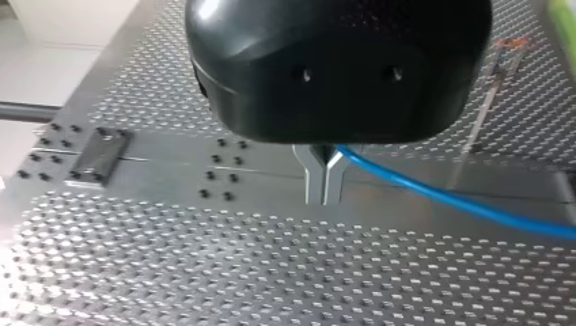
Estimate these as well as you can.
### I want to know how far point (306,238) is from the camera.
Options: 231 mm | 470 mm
470 mm

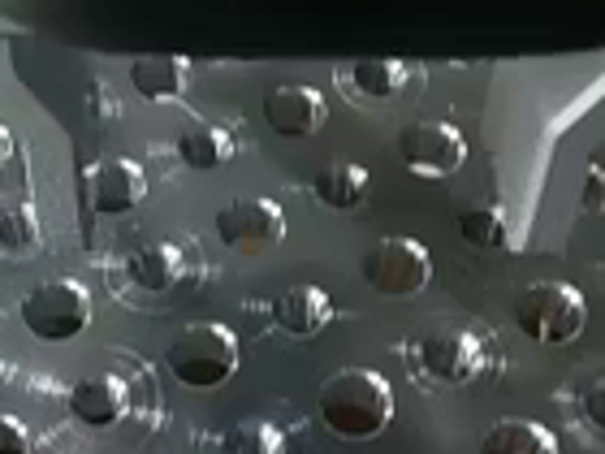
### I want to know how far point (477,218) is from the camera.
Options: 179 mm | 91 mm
179 mm

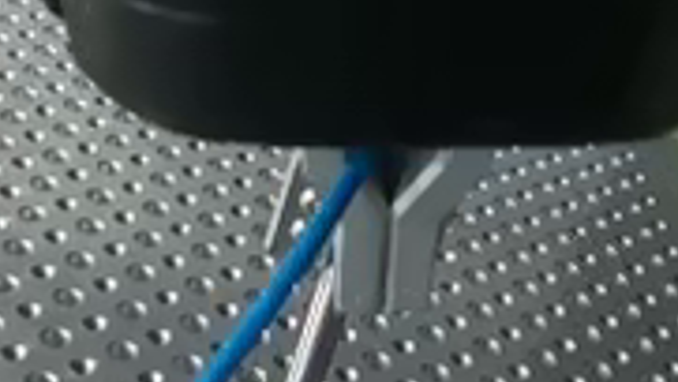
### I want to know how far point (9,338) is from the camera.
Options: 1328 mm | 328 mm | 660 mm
328 mm

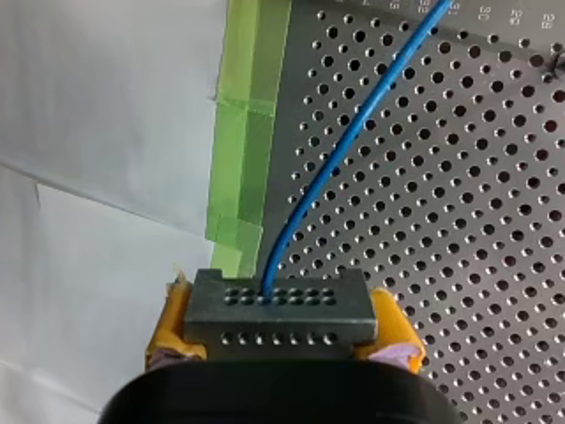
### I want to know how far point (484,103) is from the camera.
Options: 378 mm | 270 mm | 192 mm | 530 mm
378 mm

